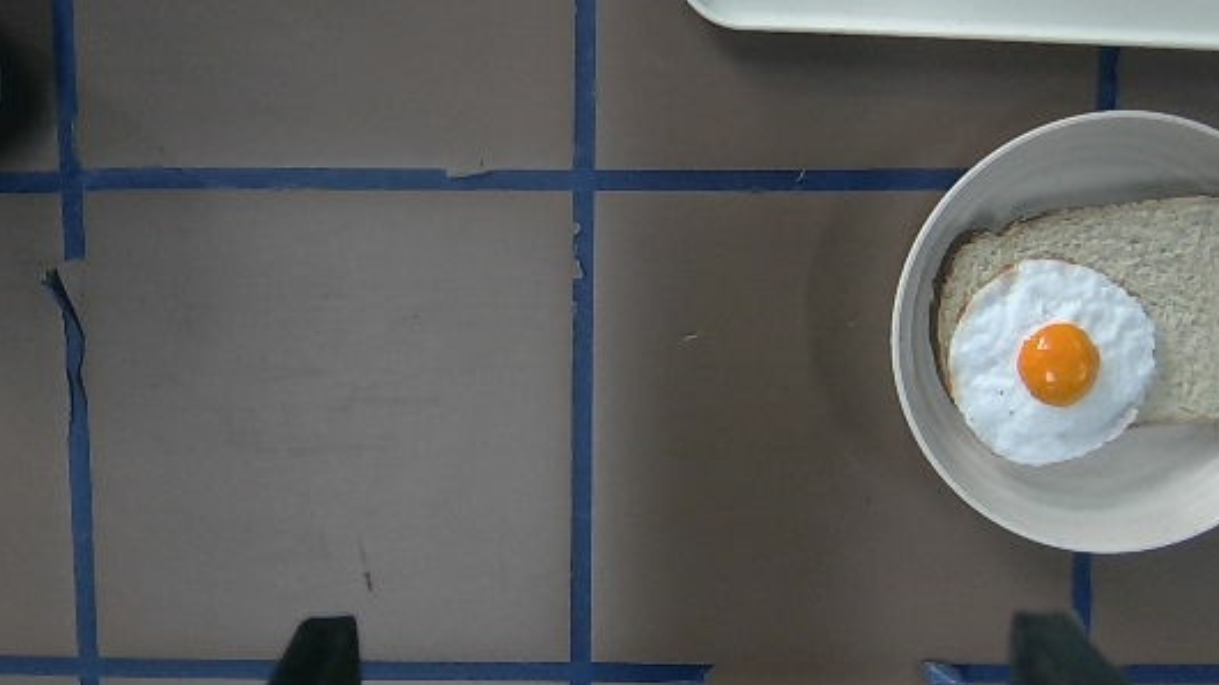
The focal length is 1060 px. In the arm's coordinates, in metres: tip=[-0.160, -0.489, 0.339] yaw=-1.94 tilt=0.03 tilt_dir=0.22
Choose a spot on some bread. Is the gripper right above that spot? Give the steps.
Bread: at (1171, 251)
Where the gripper would land: (631, 323)
Offset right in the picture ~ 0.243 m
Offset up in the picture ~ 0.033 m
Picture right, in the arm's axes = (cos(yaw), sin(yaw)) = (cos(-1.94), sin(-1.94)) = (-0.361, -0.933)
Picture up, in the arm's axes = (-sin(yaw), cos(yaw)) = (0.933, -0.361)
Move = offset right * picture right + offset up * picture up = 0.243 * (-0.361, -0.933) + 0.033 * (0.933, -0.361) = (-0.057, -0.239) m
Goal = tip + move = (-0.160, -0.489) + (-0.057, -0.239) = (-0.217, -0.728) m
Length of the move = sqrt((-0.057)**2 + (-0.239)**2) = 0.246 m
Lined up (within 0.02 m)? 0.246 >= 0.02, so no
